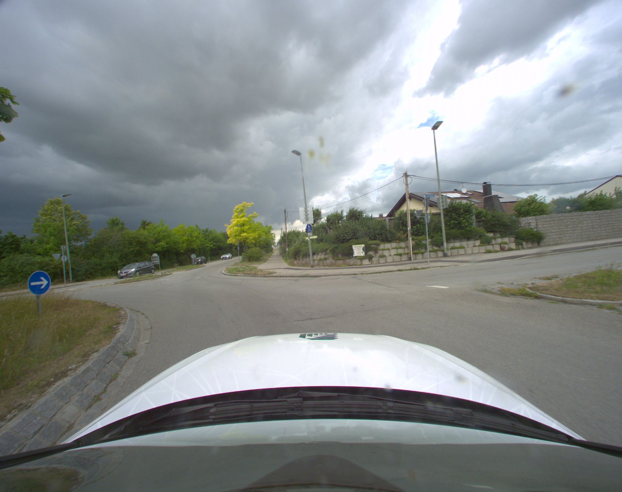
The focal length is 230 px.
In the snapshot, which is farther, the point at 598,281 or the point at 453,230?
the point at 453,230

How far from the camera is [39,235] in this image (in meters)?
25.0

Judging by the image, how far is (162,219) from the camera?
124 feet

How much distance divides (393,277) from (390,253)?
566cm

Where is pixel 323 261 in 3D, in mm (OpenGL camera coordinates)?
(583, -1298, -17771)

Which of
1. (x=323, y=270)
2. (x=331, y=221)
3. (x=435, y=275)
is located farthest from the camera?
(x=331, y=221)

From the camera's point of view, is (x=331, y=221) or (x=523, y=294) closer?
(x=523, y=294)

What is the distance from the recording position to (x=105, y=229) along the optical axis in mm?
28627

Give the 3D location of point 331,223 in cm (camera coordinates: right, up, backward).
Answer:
(126, 169, -1865)

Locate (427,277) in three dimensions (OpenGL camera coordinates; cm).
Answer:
(428, -123, -892)

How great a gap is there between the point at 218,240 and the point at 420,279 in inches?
2560

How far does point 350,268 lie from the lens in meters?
12.9

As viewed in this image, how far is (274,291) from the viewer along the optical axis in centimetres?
856

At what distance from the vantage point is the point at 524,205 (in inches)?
659

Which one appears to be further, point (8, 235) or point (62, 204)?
point (62, 204)

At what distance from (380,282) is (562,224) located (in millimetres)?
16924

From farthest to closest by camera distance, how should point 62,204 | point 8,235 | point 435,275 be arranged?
point 62,204, point 8,235, point 435,275

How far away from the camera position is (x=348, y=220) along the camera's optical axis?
1797cm

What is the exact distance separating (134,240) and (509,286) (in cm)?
3637

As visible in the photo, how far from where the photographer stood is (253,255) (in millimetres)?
31963

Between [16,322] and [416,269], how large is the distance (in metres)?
12.3

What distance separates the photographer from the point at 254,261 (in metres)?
31.4

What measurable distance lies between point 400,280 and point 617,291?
4.92 meters
